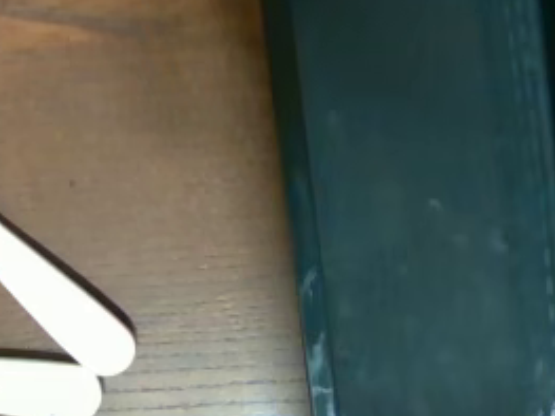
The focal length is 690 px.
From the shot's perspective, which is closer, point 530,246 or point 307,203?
point 307,203

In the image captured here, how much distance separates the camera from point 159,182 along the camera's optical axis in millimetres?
265

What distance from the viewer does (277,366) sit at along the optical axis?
270mm

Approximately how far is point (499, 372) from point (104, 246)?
0.164m

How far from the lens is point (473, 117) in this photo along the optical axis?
0.886ft

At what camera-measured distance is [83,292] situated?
263mm

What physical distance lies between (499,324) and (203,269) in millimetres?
120

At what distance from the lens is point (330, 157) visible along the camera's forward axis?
266 mm

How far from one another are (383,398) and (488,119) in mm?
118

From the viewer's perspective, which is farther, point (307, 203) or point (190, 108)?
point (190, 108)

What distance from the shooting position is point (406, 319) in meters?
0.270

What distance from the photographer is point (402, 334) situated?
0.887 ft

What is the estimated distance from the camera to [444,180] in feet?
0.885

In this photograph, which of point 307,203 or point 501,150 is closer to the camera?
point 307,203

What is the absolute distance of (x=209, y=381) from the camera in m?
0.268

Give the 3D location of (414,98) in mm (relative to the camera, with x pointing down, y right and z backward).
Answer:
(-43, 53, -268)

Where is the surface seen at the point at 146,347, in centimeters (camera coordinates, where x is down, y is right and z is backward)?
(5.4, -5.1, -26.6)

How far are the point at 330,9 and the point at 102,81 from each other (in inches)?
3.60

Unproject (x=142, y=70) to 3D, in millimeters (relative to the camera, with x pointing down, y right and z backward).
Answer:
(-52, -52, -264)

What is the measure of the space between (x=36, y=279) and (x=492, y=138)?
18.5 cm

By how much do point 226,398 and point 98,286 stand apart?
67 mm
